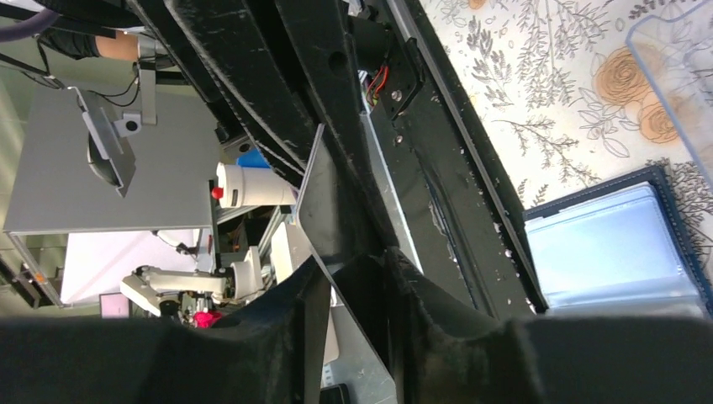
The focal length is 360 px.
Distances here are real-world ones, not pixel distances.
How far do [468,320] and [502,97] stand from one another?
0.306 meters

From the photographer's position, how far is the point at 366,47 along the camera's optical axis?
45.8cm

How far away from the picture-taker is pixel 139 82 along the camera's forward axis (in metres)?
0.748

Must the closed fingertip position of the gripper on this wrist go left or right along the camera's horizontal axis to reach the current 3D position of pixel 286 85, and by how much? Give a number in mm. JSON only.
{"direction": "left", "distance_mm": 26}

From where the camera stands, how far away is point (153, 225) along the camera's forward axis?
2113mm

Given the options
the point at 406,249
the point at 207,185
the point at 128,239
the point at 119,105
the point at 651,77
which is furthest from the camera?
the point at 128,239

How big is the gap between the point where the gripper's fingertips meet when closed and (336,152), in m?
0.041

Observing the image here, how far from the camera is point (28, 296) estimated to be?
12.301ft

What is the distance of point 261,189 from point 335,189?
0.621 m

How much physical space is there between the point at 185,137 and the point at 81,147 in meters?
0.583

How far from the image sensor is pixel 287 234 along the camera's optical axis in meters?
0.691

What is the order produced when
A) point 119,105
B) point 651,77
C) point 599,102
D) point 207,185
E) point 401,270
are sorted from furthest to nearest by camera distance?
point 207,185
point 119,105
point 599,102
point 651,77
point 401,270

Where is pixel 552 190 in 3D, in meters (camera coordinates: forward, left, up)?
(0.291, -0.155, 0.012)

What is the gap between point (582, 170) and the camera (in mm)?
271

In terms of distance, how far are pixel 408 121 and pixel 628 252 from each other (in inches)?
11.01

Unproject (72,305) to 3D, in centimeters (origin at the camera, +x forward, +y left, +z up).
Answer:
(260.4, 208.1, -71.6)

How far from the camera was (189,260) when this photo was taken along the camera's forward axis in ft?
9.957

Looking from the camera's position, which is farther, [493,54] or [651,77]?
[493,54]

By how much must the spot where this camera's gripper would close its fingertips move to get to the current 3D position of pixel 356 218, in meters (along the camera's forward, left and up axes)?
(-0.003, 0.000, 0.013)

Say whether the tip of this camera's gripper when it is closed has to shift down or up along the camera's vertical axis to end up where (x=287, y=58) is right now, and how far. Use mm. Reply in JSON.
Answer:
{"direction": "up", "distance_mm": 72}

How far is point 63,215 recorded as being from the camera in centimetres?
193.5

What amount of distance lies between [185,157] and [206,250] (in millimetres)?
668

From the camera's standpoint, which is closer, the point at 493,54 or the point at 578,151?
the point at 578,151

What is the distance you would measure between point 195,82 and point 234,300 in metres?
0.972

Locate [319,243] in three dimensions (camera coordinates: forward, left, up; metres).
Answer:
(0.117, 0.013, -0.012)

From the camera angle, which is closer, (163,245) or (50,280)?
(50,280)

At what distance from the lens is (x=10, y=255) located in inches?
130.10
